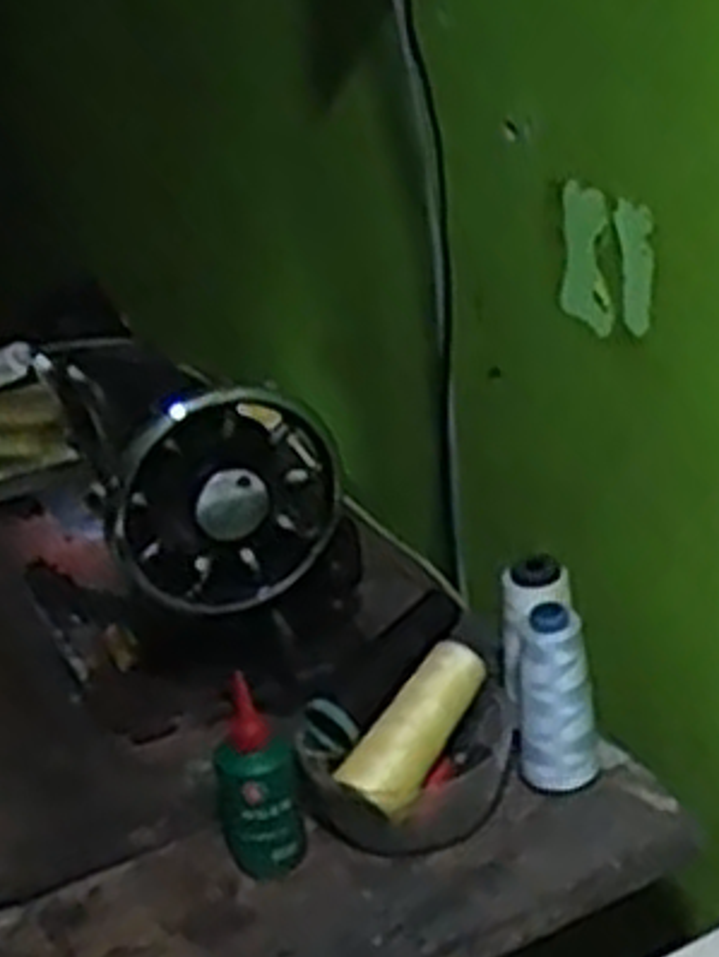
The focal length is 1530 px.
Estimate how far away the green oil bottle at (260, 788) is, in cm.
83.9
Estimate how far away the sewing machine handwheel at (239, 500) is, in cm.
89.1
